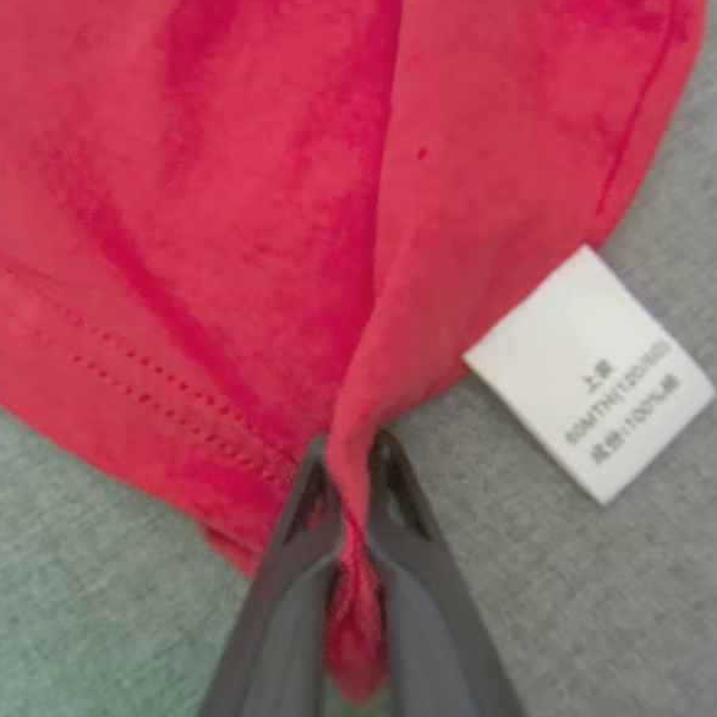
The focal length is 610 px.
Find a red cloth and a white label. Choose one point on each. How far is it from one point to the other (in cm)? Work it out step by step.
Red cloth: pixel (202, 165), depth ~ 9.6 cm
White label: pixel (605, 389), depth ~ 8.8 cm
Offset across the image ~ 7.0 cm
Depth offset = 9.6 - 8.8 = 0.8 cm
Distance = sqrt(offset across the image**2 + depth offset**2) = sqrt(7.0**2 + 0.8**2) = 7.0 cm
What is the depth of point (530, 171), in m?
0.094
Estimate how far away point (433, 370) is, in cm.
9.0
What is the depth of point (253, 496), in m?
0.084
